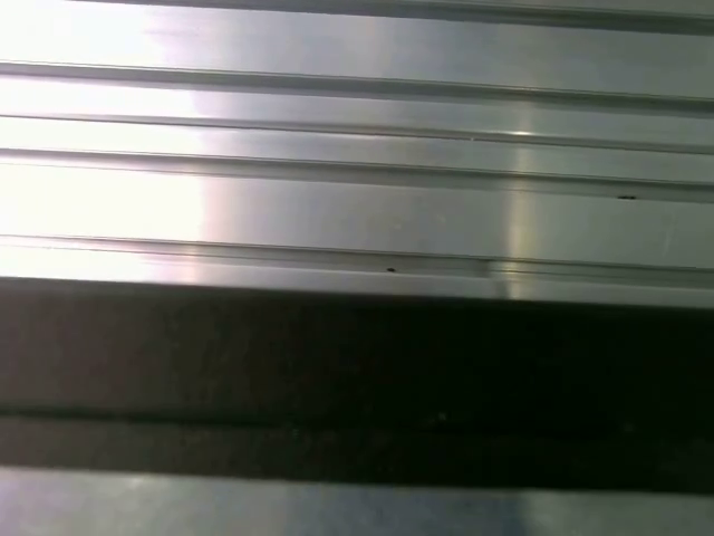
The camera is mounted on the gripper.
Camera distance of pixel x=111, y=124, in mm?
204 mm
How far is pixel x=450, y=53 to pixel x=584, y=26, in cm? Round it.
6 cm
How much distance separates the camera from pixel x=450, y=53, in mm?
205 mm
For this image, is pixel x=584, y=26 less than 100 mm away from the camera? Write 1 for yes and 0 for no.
0
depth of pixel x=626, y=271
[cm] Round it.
20 cm
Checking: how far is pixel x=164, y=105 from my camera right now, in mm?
204 mm
